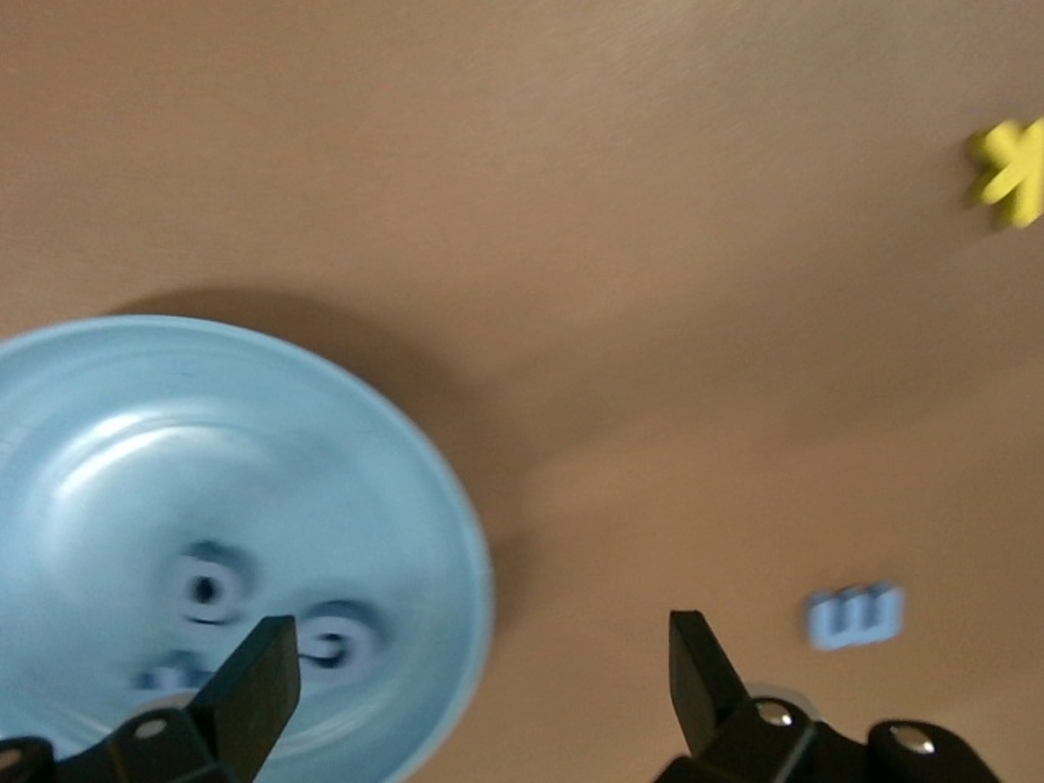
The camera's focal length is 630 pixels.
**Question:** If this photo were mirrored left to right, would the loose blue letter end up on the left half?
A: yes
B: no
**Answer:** A

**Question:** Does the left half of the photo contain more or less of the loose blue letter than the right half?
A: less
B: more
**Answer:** A

